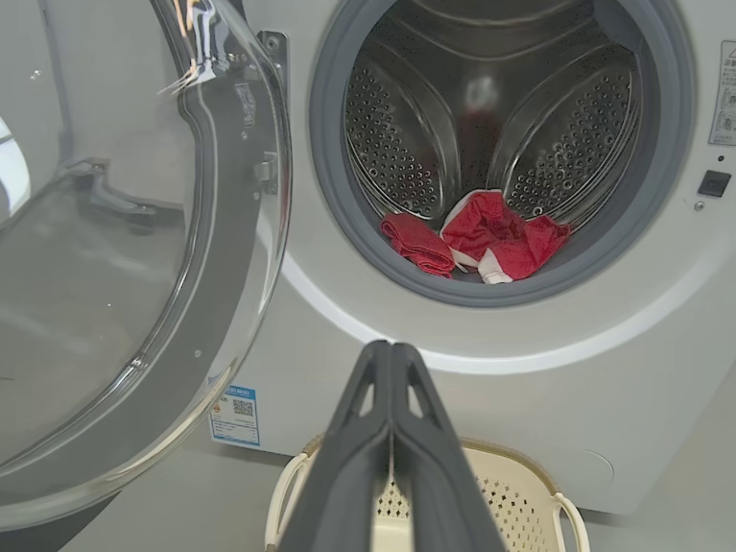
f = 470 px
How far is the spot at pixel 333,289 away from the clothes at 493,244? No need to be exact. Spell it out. Eighteen centimetres
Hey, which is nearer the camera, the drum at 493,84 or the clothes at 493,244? The clothes
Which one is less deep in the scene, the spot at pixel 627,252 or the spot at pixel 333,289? The spot at pixel 627,252
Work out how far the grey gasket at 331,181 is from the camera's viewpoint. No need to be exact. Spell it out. Forty-six centimetres
